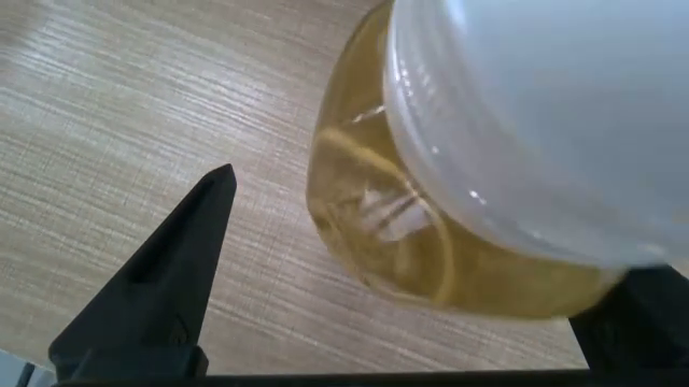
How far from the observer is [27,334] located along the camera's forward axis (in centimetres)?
18.1

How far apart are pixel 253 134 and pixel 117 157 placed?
7.7cm

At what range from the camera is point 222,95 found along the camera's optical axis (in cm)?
20.1

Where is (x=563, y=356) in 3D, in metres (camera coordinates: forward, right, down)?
(0.175, 0.109, 0.082)

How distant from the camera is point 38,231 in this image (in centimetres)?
18.9

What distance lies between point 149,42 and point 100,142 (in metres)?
0.065

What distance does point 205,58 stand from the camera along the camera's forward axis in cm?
20.5

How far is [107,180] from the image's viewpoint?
0.193 m

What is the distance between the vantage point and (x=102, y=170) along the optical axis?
19.4cm

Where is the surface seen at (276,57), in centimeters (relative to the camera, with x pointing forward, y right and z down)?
(20.4, -4.0, -7.8)

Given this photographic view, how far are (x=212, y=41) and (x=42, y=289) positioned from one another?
0.164 m

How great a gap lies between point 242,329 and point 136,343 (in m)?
0.123

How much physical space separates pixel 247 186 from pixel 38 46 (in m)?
0.154

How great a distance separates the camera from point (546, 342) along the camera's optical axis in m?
0.176

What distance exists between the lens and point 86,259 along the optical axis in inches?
7.34

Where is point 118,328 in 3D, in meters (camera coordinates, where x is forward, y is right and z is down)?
(0.066, -0.043, 0.026)

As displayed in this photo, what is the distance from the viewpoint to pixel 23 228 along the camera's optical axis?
0.189 meters
